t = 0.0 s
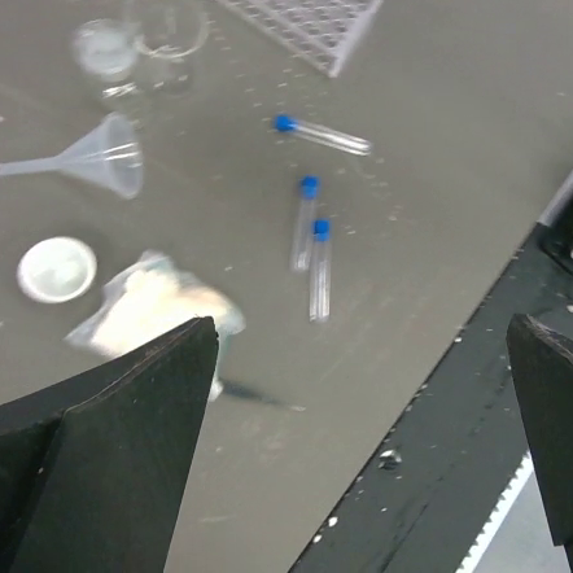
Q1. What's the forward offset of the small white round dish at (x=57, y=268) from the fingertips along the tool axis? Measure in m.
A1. 0.140

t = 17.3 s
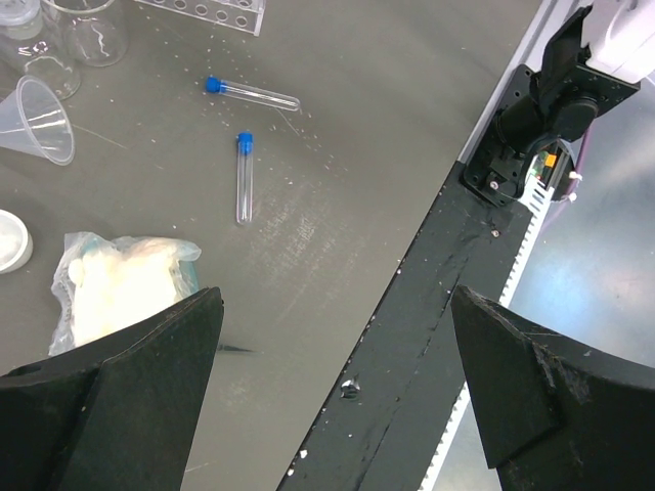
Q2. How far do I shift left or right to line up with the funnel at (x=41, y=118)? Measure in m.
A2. 0.217 left

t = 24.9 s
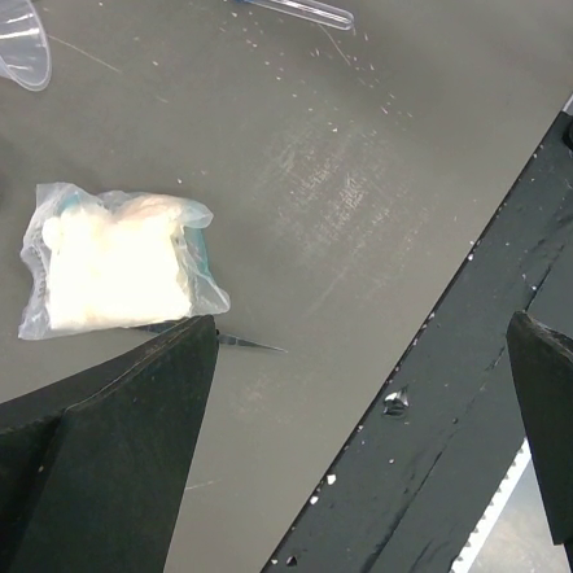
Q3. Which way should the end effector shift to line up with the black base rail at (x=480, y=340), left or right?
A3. right

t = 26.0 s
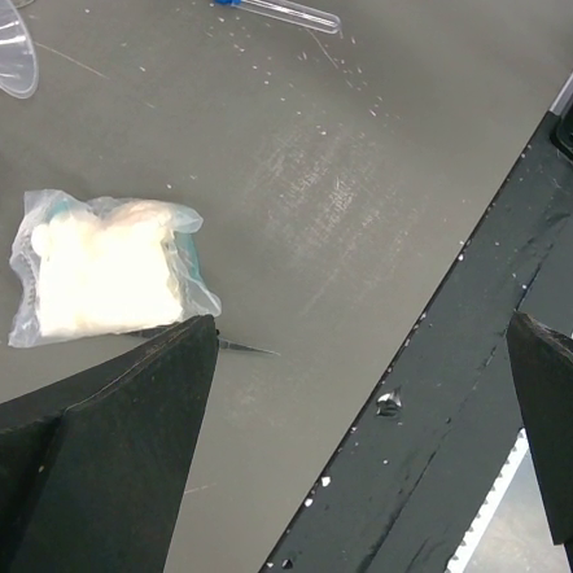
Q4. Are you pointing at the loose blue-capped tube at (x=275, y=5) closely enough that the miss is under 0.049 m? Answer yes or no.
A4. No.

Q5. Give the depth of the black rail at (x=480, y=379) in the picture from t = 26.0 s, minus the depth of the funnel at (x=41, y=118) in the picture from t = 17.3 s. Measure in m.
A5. 0.085

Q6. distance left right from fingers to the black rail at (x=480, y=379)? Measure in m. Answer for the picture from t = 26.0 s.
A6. 0.090 right

